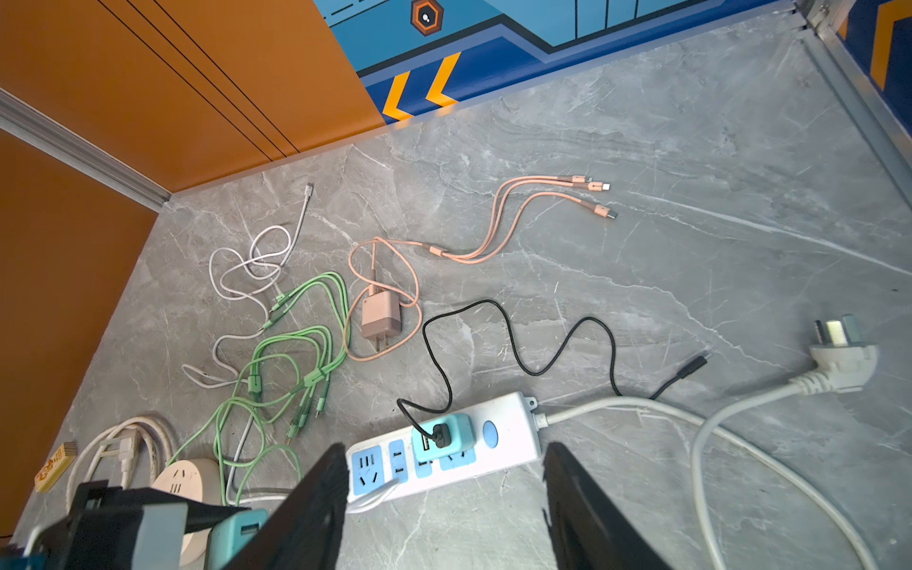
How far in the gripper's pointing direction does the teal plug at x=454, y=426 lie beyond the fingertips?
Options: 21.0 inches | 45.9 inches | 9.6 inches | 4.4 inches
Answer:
4.4 inches
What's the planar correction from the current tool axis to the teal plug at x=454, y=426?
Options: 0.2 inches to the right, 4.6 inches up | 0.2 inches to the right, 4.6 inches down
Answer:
0.2 inches to the right, 4.6 inches down
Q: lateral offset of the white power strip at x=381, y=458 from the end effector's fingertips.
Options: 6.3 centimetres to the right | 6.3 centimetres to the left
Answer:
6.3 centimetres to the left
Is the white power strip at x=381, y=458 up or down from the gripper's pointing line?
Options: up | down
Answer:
down
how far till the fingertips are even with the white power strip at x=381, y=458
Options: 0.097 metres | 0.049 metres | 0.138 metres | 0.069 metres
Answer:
0.138 metres
